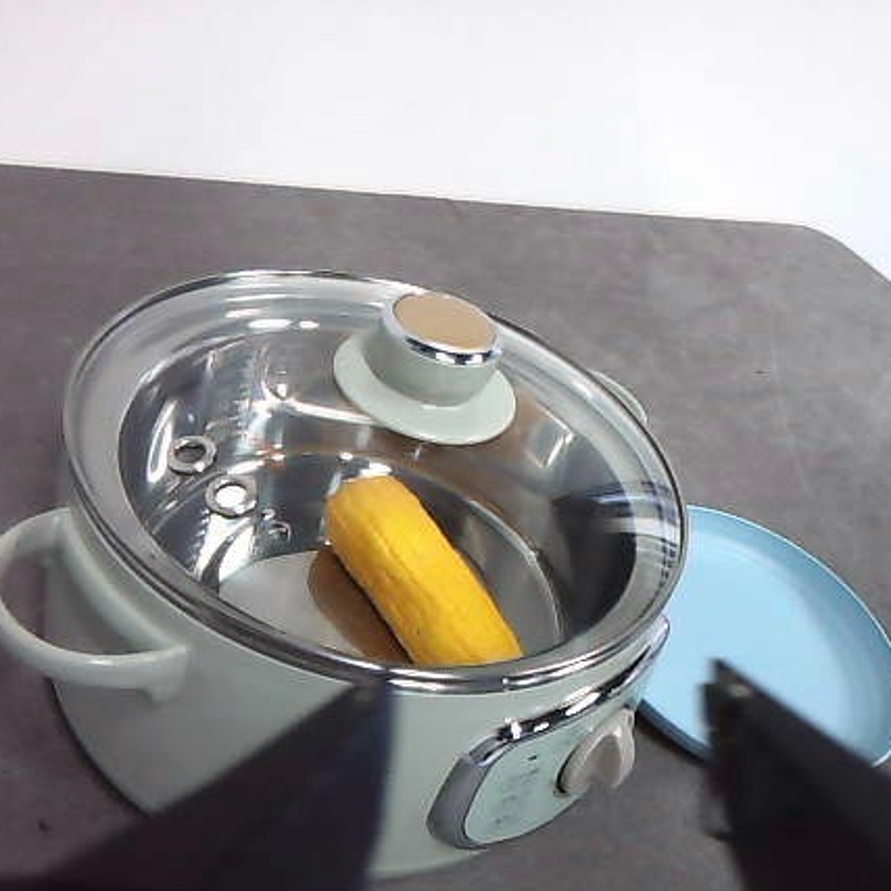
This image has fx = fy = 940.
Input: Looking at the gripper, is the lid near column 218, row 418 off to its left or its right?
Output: left
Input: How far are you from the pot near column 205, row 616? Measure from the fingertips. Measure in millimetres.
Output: 183 mm
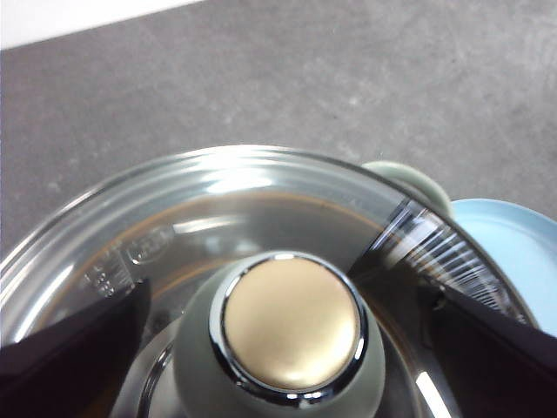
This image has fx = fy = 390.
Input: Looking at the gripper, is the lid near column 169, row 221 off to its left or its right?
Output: left
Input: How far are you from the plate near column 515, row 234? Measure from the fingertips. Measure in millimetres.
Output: 327 mm
